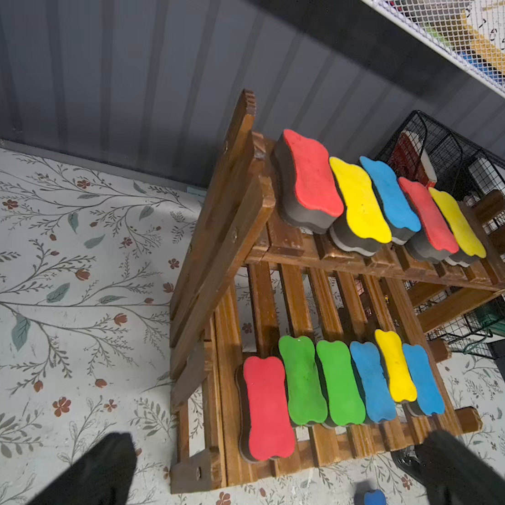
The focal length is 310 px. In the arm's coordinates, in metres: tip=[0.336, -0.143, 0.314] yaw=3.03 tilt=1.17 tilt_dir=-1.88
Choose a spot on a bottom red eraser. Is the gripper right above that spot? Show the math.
Bottom red eraser: pixel (272, 435)
Where the gripper would land: (155, 502)
Offset right in the picture ~ 0.054 m
Offset up in the picture ~ 0.030 m
Picture right, in the arm's axes = (cos(yaw), sin(yaw)) = (cos(3.03), sin(3.03)) = (-0.994, 0.111)
Picture up, in the arm's axes = (-sin(yaw), cos(yaw)) = (-0.111, -0.994)
Move = offset right * picture right + offset up * picture up = 0.054 * (-0.994, 0.111) + 0.030 * (-0.111, -0.994) = (-0.057, -0.024) m
Goal = tip + move = (0.336, -0.143) + (-0.057, -0.024) = (0.279, -0.167) m
Distance to move = sqrt((-0.057)**2 + (-0.024)**2) = 0.062 m
Lined up (within 0.02 m)? 0.062 >= 0.02, so no
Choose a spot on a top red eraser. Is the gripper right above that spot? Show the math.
Top red eraser: pixel (317, 194)
Where the gripper would land: (155, 502)
Offset right in the picture ~ 0.031 m
Offset up in the picture ~ 0.131 m
Picture right, in the arm's axes = (cos(yaw), sin(yaw)) = (cos(3.03), sin(3.03)) = (-0.994, 0.111)
Picture up, in the arm's axes = (-sin(yaw), cos(yaw)) = (-0.111, -0.994)
Move = offset right * picture right + offset up * picture up = 0.031 * (-0.994, 0.111) + 0.131 * (-0.111, -0.994) = (-0.045, -0.127) m
Goal = tip + move = (0.336, -0.143) + (-0.045, -0.127) = (0.291, -0.270) m
Distance to move = sqrt((-0.045)**2 + (-0.127)**2) = 0.135 m
Lined up (within 0.02 m)? 0.135 >= 0.02, so no
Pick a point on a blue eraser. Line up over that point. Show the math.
Blue eraser: pixel (366, 354)
Where the gripper would land: (155, 502)
Offset right in the picture ~ 0.155 m
Offset up in the picture ~ 0.106 m
Picture right, in the arm's axes = (cos(yaw), sin(yaw)) = (cos(3.03), sin(3.03)) = (-0.994, 0.111)
Picture up, in the arm's axes = (-sin(yaw), cos(yaw)) = (-0.111, -0.994)
Move = offset right * picture right + offset up * picture up = 0.155 * (-0.994, 0.111) + 0.106 * (-0.111, -0.994) = (-0.166, -0.088) m
Goal = tip + move = (0.336, -0.143) + (-0.166, -0.088) = (0.170, -0.231) m
Distance to move = sqrt((-0.166)**2 + (-0.088)**2) = 0.188 m
Lined up before the move (within 0.02 m)? 0.188 >= 0.02, so no
